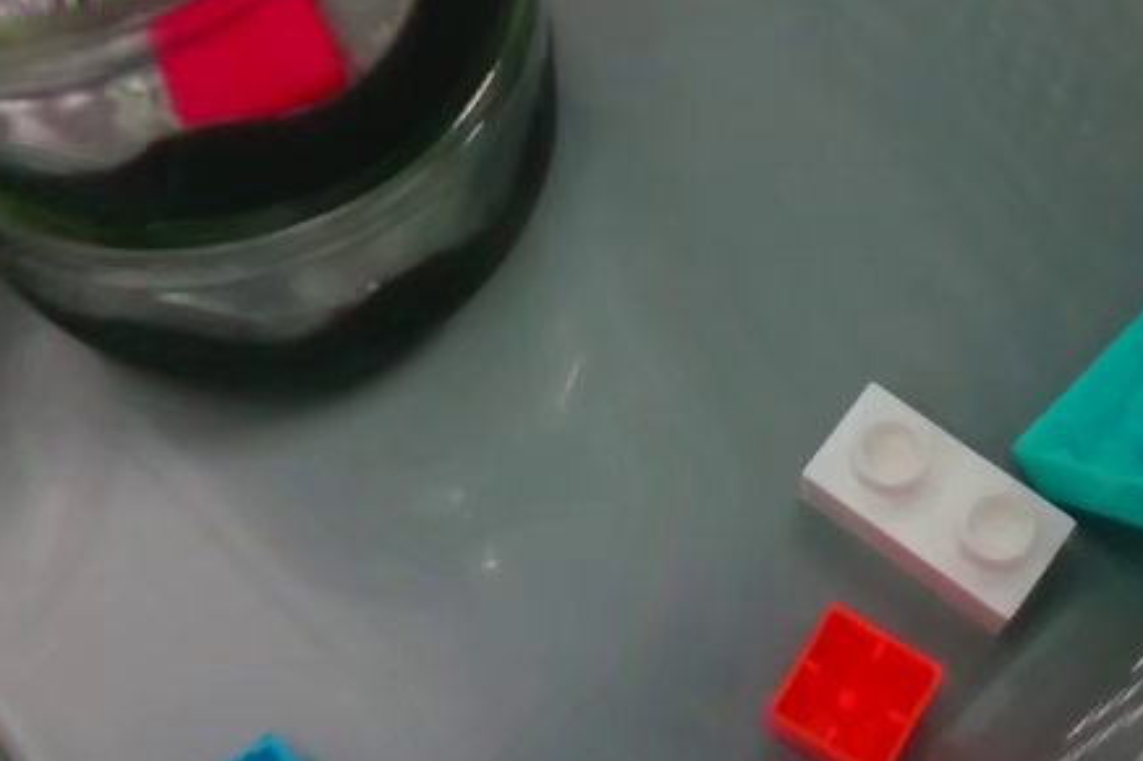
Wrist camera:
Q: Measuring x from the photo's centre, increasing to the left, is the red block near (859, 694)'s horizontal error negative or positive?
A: negative
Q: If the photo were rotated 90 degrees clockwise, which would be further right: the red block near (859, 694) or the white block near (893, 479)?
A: the white block
